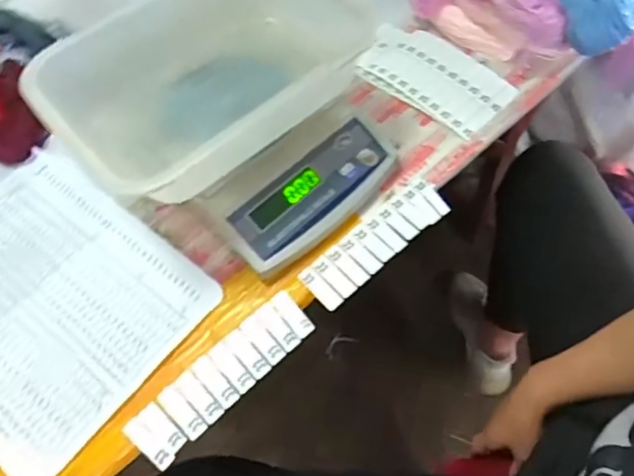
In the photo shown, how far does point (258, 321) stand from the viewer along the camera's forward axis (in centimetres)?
49.1

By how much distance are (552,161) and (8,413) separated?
27.55 inches

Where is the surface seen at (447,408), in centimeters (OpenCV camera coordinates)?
(27.2, 34.5, 105.7)

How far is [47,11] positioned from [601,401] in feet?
2.713

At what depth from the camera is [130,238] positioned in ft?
1.790

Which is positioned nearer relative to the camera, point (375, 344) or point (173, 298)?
point (173, 298)

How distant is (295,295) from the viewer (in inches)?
19.67

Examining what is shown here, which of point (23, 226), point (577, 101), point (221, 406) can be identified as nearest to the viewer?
point (221, 406)

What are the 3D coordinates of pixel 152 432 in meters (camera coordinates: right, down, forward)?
(-0.130, 0.157, 0.465)

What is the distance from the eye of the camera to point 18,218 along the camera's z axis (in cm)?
58.2

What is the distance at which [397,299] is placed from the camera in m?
1.147

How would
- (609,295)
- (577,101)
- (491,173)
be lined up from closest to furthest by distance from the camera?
1. (609,295)
2. (577,101)
3. (491,173)

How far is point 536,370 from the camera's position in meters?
0.507

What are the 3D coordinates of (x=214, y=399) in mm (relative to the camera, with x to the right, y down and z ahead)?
(-83, 135, 471)

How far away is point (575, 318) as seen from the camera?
78.8 cm

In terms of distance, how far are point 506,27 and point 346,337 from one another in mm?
738

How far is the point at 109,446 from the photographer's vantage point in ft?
1.522

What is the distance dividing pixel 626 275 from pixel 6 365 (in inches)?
30.33

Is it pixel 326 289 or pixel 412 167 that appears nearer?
pixel 326 289

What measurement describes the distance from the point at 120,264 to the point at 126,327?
6.5 cm

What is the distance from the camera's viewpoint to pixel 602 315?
765 millimetres

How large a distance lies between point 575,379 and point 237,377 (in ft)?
1.029
